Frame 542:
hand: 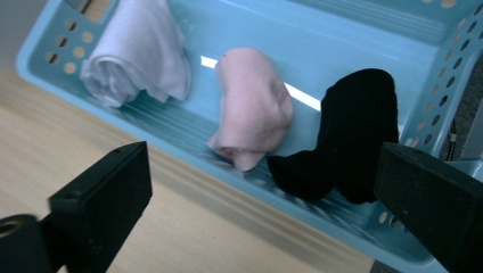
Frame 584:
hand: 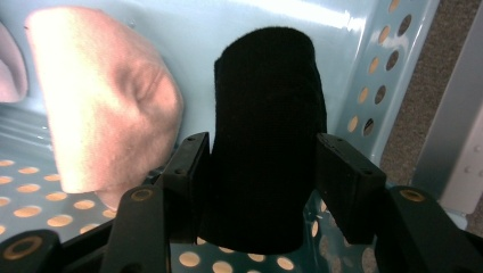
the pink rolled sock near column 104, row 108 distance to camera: 10.7 centimeters.
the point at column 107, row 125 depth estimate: 10.9 centimeters.
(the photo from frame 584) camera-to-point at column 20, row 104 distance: 15.8 centimeters.
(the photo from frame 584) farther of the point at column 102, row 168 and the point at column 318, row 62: The point at column 318, row 62.
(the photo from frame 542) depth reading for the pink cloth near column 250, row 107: 17.8 centimeters.
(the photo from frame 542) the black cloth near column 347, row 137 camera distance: 16.4 centimeters.
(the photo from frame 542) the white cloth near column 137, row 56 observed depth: 18.1 centimeters.
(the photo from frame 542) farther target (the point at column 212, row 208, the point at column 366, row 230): The point at column 212, row 208.
